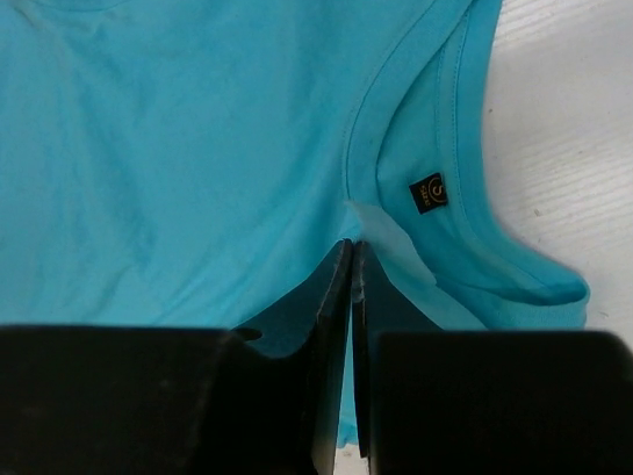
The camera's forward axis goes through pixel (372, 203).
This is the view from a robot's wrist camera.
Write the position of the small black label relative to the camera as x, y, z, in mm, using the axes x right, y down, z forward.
(29, -5, 229)
